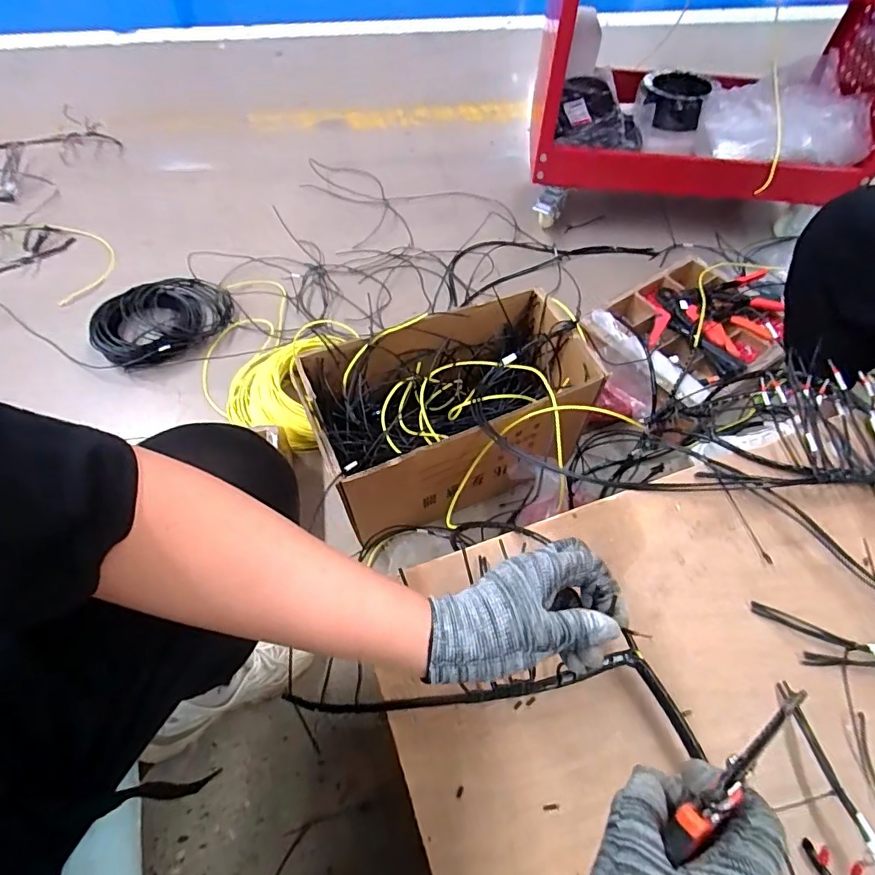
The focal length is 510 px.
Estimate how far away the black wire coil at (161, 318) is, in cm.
103.7
